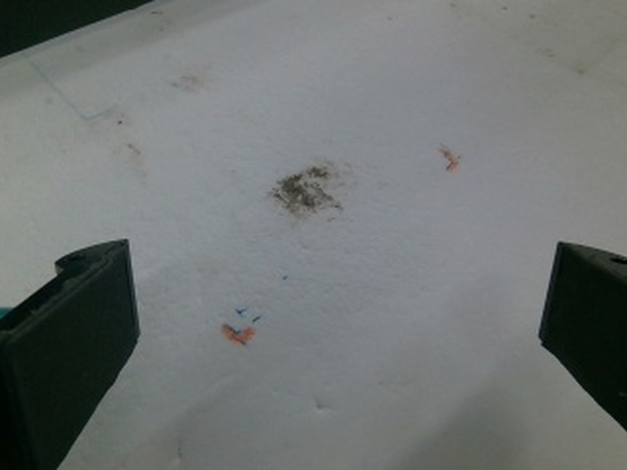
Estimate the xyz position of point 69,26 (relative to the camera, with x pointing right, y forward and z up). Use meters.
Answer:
(-0.109, 0.185, 0.094)

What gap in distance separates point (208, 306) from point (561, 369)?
103 millimetres

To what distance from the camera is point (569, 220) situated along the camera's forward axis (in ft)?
0.502

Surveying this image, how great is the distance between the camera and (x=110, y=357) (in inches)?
3.21

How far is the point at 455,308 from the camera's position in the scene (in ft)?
0.428

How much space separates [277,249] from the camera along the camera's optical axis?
0.136 m

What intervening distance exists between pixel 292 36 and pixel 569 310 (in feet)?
0.562

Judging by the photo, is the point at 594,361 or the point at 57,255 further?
the point at 57,255

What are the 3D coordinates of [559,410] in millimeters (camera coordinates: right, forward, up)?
(66, 116, -47)

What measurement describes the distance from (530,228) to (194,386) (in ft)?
0.395

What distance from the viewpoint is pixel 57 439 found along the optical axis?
65 millimetres

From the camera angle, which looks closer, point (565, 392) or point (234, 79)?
point (565, 392)

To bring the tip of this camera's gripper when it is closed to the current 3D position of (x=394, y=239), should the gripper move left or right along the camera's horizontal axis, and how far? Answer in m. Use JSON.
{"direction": "right", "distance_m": 0.022}

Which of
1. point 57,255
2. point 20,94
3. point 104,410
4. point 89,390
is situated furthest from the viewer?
point 20,94

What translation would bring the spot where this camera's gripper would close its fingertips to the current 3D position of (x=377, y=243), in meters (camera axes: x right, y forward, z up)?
(0.016, 0.027, 0.005)

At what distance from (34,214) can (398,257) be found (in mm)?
120

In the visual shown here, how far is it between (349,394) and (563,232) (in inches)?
3.76

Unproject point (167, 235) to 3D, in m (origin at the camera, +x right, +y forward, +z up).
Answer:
(-0.047, 0.135, 0.000)

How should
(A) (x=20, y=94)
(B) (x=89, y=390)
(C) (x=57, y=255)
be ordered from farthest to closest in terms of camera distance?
(A) (x=20, y=94) > (C) (x=57, y=255) > (B) (x=89, y=390)

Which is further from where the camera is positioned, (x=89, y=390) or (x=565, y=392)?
(x=565, y=392)

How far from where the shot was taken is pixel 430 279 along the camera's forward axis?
0.135 metres

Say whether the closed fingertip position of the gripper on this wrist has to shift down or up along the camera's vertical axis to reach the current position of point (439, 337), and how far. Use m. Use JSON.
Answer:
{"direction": "down", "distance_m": 0.022}

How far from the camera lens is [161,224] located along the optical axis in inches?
5.41

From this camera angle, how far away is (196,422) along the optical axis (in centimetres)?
10.7

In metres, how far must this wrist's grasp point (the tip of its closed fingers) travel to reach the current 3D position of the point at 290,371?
0.032

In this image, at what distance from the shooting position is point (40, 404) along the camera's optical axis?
6.1 centimetres
